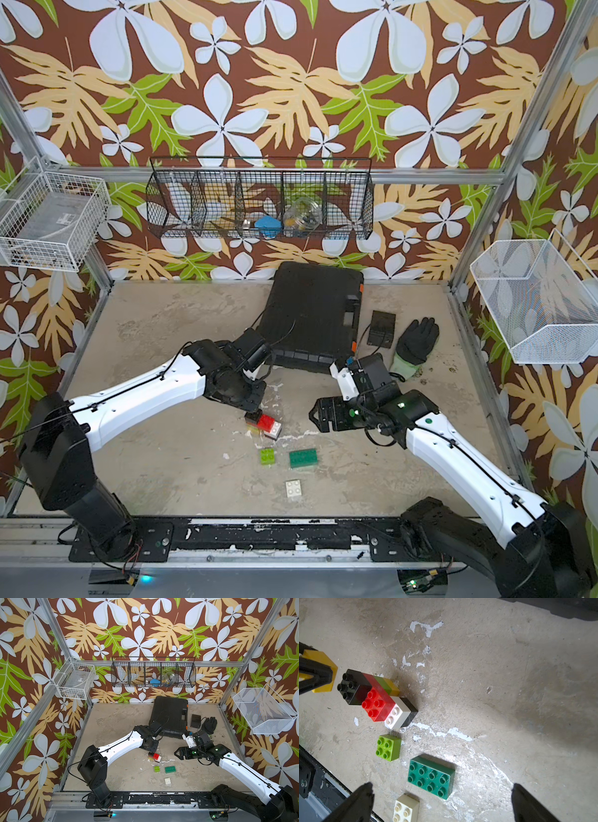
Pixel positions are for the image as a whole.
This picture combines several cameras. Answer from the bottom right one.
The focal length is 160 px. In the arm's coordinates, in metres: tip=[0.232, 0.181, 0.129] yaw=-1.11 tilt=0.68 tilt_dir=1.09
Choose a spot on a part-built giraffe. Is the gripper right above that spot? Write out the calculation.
Part-built giraffe: at (376, 696)
Going straight down, the gripper lands at: (480, 752)
Gap right in the picture ≈ -0.124 m
Gap up in the picture ≈ 0.068 m
Picture right, in the arm's axes = (cos(yaw), sin(yaw)) = (cos(-1.11), sin(-1.11)) = (0.445, -0.896)
Picture up, in the arm's axes = (-sin(yaw), cos(yaw)) = (0.896, 0.445)
Move = gap right · picture right + gap up · picture up = -0.124 · (0.445, -0.896) + 0.068 · (0.896, 0.445) = (0.006, 0.141) m
Target = tip + move = (0.232, 0.181) + (0.006, 0.141) = (0.238, 0.322) m
Length of the move = √(0.006² + 0.141²) = 0.141 m
Lined up (within 0.02 m)? 0.141 ≥ 0.02, so no
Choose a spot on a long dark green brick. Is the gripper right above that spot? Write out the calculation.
Long dark green brick: at (430, 777)
Going straight down, the gripper lands at: (480, 752)
Gap right in the picture ≈ -0.062 m
Gap up in the picture ≈ -0.033 m
Picture right, in the arm's axes = (cos(yaw), sin(yaw)) = (cos(-1.11), sin(-1.11)) = (0.445, -0.896)
Picture up, in the arm's axes = (-sin(yaw), cos(yaw)) = (0.896, 0.445)
Move = gap right · picture right + gap up · picture up = -0.062 · (0.445, -0.896) + (-0.033) · (0.896, 0.445) = (-0.057, 0.041) m
Target = tip + move = (0.232, 0.181) + (-0.057, 0.041) = (0.175, 0.222) m
Length of the move = √((-0.057)² + 0.041²) = 0.070 m
Lined up (within 0.02 m)? 0.070 ≥ 0.02, so no
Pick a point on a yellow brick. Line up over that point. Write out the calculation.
Yellow brick: at (326, 687)
Going straight down, the gripper lands at: (480, 752)
Gap right in the picture ≈ -0.150 m
Gap up in the picture ≈ 0.072 m
Picture right, in the arm's axes = (cos(yaw), sin(yaw)) = (cos(-1.11), sin(-1.11)) = (0.445, -0.896)
Picture up, in the arm's axes = (-sin(yaw), cos(yaw)) = (0.896, 0.445)
Move = gap right · picture right + gap up · picture up = -0.150 · (0.445, -0.896) + 0.072 · (0.896, 0.445) = (-0.002, 0.166) m
Target = tip + move = (0.232, 0.181) + (-0.002, 0.166) = (0.230, 0.347) m
Length of the move = √((-0.002)² + 0.166²) = 0.166 m
Lined up already (within 0.02 m)? 0.166 ≥ 0.02, so no
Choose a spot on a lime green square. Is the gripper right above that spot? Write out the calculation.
Lime green square: at (388, 748)
Going straight down, the gripper lands at: (480, 752)
Gap right in the picture ≈ -0.135 m
Gap up in the picture ≈ -0.003 m
Picture right, in the arm's axes = (cos(yaw), sin(yaw)) = (cos(-1.11), sin(-1.11)) = (0.445, -0.896)
Picture up, in the arm's axes = (-sin(yaw), cos(yaw)) = (0.896, 0.445)
Move = gap right · picture right + gap up · picture up = -0.135 · (0.445, -0.896) + (-0.003) · (0.896, 0.445) = (-0.063, 0.120) m
Target = tip + move = (0.232, 0.181) + (-0.063, 0.120) = (0.169, 0.301) m
Length of the move = √((-0.063)² + 0.120²) = 0.136 m
Lined up (within 0.02 m)? 0.136 ≥ 0.02, so no
